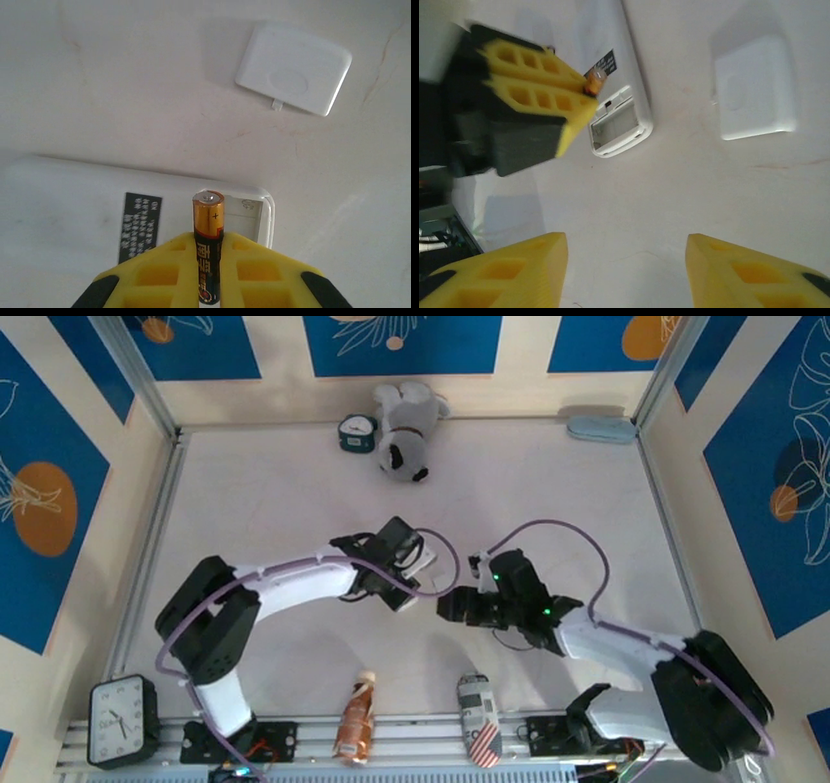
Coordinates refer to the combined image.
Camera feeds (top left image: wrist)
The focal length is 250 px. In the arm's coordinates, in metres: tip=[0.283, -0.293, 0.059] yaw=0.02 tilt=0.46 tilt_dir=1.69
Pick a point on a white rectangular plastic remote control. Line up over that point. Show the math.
White rectangular plastic remote control: pixel (71, 204)
Where the gripper would land: (210, 247)
Offset right in the image ~ -0.065 m
Offset up in the image ~ 0.013 m
Image right, in the arm's axes = (cos(yaw), sin(yaw)) = (cos(0.02), sin(0.02)) = (1.000, 0.020)
Image up, in the arm's axes = (-sin(yaw), cos(yaw)) = (-0.020, 1.000)
Move = offset right * image right + offset up * image up = -0.065 * (1.000, 0.020) + 0.013 * (-0.020, 1.000) = (-0.065, 0.012) m
Target = tip + move = (0.283, -0.293) + (-0.065, 0.012) = (0.218, -0.281) m
Length of the move = sqrt((-0.065)**2 + 0.012**2) = 0.066 m
Lined up before moving (within 0.02 m)? 0.066 >= 0.02, so no
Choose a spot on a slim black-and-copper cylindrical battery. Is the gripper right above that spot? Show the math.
Slim black-and-copper cylindrical battery: pixel (208, 217)
Where the gripper would land: (210, 247)
Offset right in the image ~ 0.000 m
Offset up in the image ~ 0.015 m
Image right, in the arm's axes = (cos(yaw), sin(yaw)) = (cos(0.02), sin(0.02)) = (1.000, 0.020)
Image up, in the arm's axes = (-sin(yaw), cos(yaw)) = (-0.020, 1.000)
Move = offset right * image right + offset up * image up = 0.000 * (1.000, 0.020) + 0.015 * (-0.020, 1.000) = (0.000, 0.015) m
Target = tip + move = (0.283, -0.293) + (0.000, 0.015) = (0.283, -0.278) m
Length of the move = sqrt(0.000**2 + 0.015**2) = 0.015 m
Lined up (within 0.02 m)? 0.015 < 0.02, so yes
